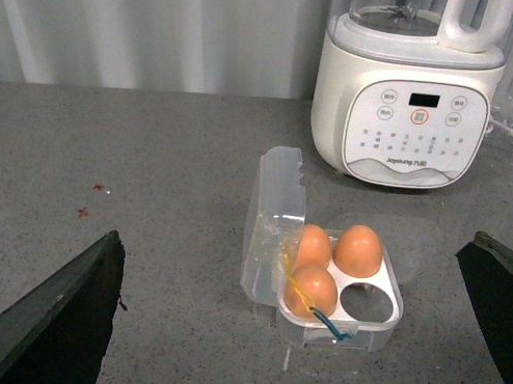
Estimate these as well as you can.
For the egg @ (x=357, y=252), the width is 40 mm.
The z-distance from the camera to the egg @ (x=357, y=252) is 351 mm.
